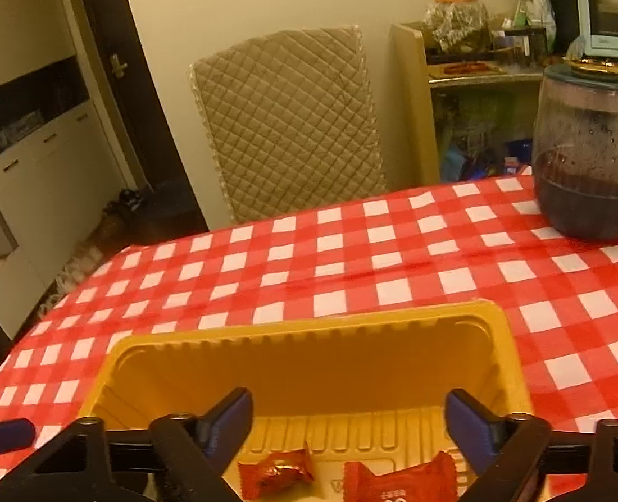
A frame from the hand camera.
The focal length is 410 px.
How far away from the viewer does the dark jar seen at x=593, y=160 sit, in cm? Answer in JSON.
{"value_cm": 29.7}
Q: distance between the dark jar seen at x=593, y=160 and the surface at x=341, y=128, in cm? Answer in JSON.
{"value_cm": 77.4}
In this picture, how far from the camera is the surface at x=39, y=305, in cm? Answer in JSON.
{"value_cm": 198.3}
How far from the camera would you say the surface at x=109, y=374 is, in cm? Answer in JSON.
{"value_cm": 26.7}
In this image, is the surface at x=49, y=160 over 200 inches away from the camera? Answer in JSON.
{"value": false}
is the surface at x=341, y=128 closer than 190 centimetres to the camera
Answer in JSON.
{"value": true}
